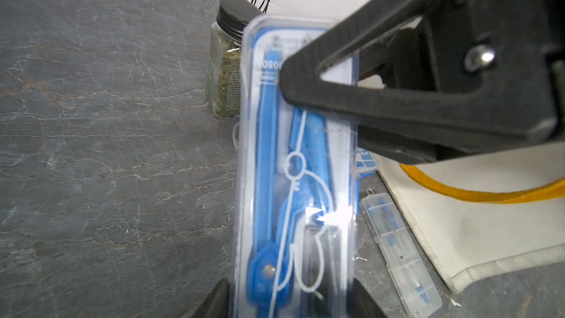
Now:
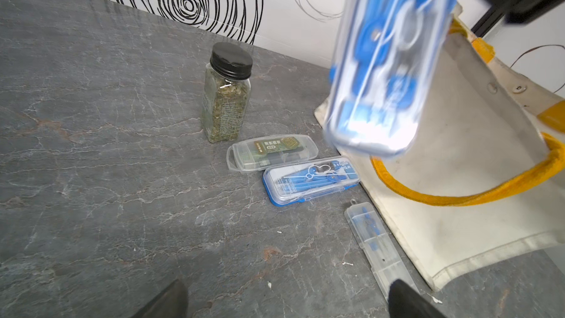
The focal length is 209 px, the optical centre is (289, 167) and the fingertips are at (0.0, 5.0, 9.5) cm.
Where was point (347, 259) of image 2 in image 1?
[360, 254]
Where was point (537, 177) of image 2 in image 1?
out of view
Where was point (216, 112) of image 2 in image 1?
[223, 82]
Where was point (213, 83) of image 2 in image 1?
[219, 46]
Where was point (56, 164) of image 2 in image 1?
[42, 131]
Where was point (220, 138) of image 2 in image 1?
[226, 113]
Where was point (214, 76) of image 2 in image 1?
[221, 38]
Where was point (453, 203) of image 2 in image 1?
[489, 199]
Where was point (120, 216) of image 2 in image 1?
[112, 192]
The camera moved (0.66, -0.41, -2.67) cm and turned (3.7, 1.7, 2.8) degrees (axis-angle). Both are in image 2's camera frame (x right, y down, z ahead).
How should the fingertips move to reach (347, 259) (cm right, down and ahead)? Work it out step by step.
Match in image 1: (360, 254)
Lens distortion: small
Corrected for the turn = (360, 254) rotated by (-3.7, -1.7, -2.8) degrees = (360, 266)
Parallax in x = 360 - 347 = 13 px
Pixels from centre = 360 - 289 = 71 px
Depth = (focal length * move right - pixels from centre * move ahead) / parallax = (209 * 0.66 - 71 * (-2.67)) / 13 = (137.94 - (-189.57)) / 13 = 327.51 / 13 = 25.2 cm
Right of the camera ≈ 7.0 cm
Down from the camera ≈ 10.4 cm
Offset = (right, down, depth) - fingertips = (7.0, 10.4, 25.2) - (0.0, 5.0, 9.5) = (7.0, 5.4, 15.7) cm
Between the fingers? no
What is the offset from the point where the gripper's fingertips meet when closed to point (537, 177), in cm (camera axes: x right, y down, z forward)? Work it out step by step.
Match in image 1: out of view, so can't triangulate
Estimated depth ≈ 18.0 cm
Right of the camera ≈ 21.4 cm
Down from the camera ≈ 0.7 cm
Offset = (right, down, depth) - fingertips = (21.4, 0.7, 18.0) - (0.0, 5.0, 9.5) = (21.4, -4.3, 8.5) cm
Between the fingers? no
